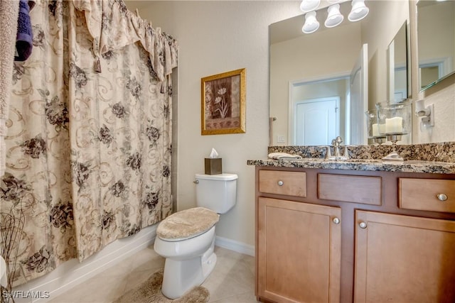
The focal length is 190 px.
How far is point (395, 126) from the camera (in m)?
1.055
